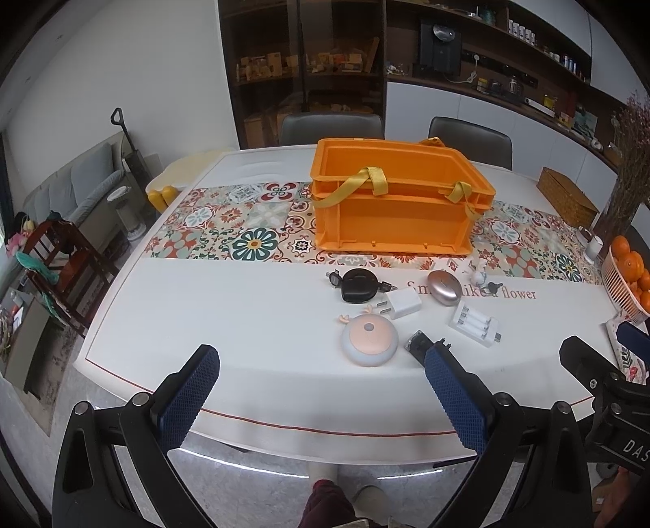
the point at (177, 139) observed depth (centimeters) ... 153
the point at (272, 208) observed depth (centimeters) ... 54
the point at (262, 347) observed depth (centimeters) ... 32
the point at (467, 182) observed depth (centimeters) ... 38
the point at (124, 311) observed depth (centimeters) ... 37
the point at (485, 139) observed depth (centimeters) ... 71
